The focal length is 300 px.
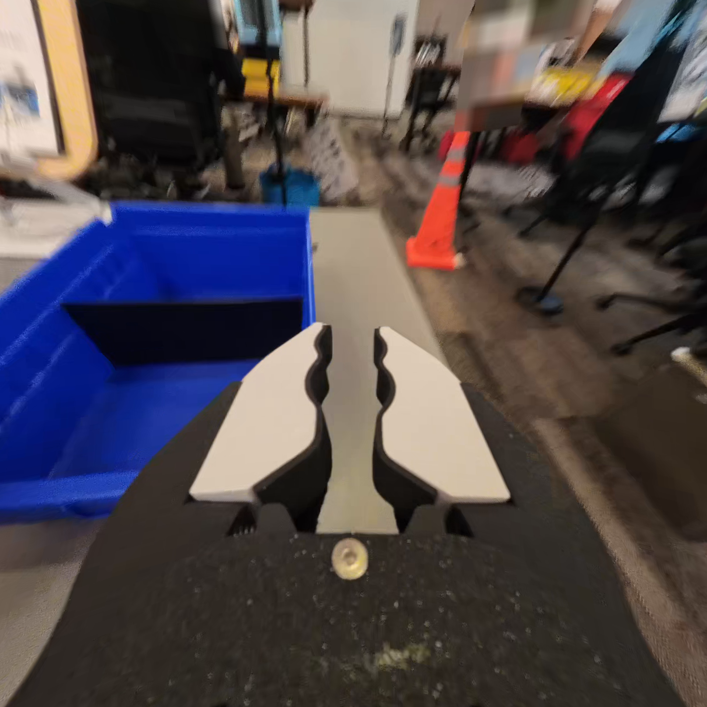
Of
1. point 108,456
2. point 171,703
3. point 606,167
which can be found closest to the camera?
point 171,703

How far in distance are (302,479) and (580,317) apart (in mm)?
1982

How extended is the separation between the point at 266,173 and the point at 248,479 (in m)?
2.436

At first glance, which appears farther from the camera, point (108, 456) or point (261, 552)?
point (108, 456)

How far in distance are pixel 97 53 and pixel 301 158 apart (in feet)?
7.909

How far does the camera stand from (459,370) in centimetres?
126.6

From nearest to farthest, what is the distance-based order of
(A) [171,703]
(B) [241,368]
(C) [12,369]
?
(A) [171,703]
(C) [12,369]
(B) [241,368]

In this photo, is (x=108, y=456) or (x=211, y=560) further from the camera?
(x=108, y=456)

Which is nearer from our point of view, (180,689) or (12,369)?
(180,689)

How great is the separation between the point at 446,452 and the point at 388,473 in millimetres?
15

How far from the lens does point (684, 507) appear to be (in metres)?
0.857

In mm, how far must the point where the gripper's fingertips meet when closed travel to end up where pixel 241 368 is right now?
201

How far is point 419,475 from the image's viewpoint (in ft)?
0.218

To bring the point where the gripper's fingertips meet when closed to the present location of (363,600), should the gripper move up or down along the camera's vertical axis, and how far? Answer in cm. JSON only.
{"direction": "down", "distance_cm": 4.7}

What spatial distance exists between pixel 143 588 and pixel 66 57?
1.693 ft

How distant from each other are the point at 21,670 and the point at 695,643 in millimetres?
1255

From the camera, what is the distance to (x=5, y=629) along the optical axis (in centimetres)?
16.4

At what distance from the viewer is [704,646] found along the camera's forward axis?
27.85 inches

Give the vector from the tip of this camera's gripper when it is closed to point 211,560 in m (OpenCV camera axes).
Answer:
(-0.023, 0.044, -0.094)

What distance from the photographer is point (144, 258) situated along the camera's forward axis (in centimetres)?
35.2

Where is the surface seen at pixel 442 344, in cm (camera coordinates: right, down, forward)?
(41.2, -4.4, 137.4)

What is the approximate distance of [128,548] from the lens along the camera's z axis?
2.10 inches

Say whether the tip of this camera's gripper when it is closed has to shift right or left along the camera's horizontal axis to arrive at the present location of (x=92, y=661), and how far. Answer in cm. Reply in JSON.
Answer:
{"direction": "left", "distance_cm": 3.4}

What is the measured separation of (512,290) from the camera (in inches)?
68.25

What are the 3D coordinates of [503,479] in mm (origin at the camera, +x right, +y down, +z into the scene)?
(33, 28, 66)

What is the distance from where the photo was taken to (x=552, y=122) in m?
3.732

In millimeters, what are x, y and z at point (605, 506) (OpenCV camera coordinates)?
(778, 473, 917)
